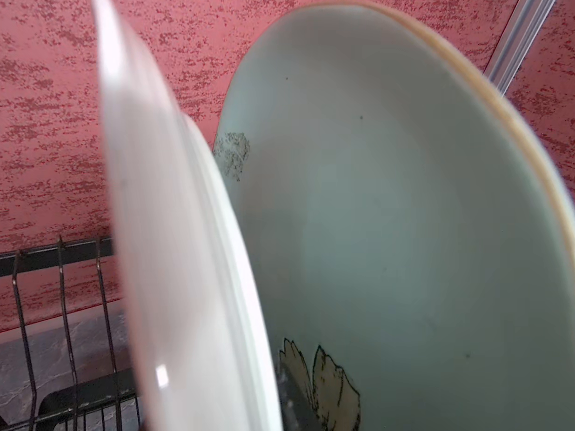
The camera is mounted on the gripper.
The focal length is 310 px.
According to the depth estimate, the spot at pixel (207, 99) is 0.35 m from the camera.
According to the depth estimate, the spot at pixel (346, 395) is 0.12 m from the camera.
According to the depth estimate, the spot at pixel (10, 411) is 0.30 m from the camera.
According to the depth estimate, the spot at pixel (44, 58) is 0.24 m from the camera.
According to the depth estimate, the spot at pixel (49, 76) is 0.25 m from the camera.
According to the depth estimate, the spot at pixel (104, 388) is 0.30 m from the camera.
